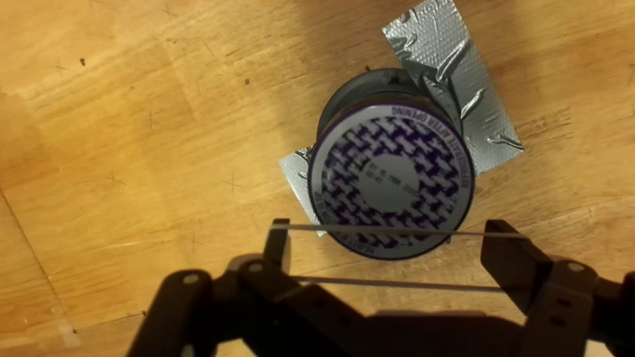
Question: Judging from the image, how far is the surface at [218, 105] from the surface at [179, 310], in mm? Leave out the unit.
Answer: 223

Question: I'd like to know the distance between the surface at [349, 73] and the surface at [60, 266]. I need it in mm. Leave out the unit.
Answer: 330

Question: How far is the surface at [323, 68] located from the surface at [152, 328], in mm? Leave out the unit.
Answer: 223

Question: Depth estimate for the surface at [155, 275], please. I need it in mm. Leave out the unit.
Answer: 339

Question: Report the depth difference of the surface at [323, 68] with respect to the surface at [152, 328]. I need it in mm. Leave out the unit.
Answer: 183

